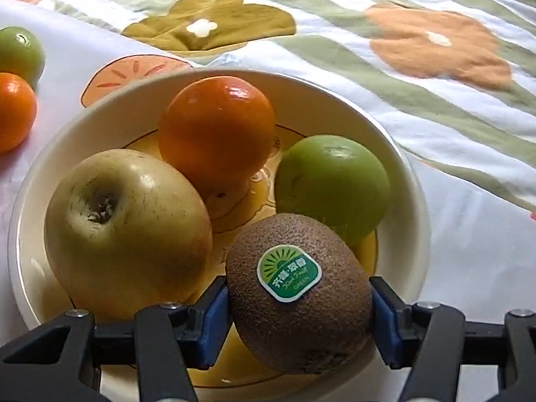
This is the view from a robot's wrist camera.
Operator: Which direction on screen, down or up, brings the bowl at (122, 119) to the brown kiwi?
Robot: Down
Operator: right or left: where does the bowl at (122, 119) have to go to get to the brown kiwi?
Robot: Right
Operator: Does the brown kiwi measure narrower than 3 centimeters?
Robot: Nope
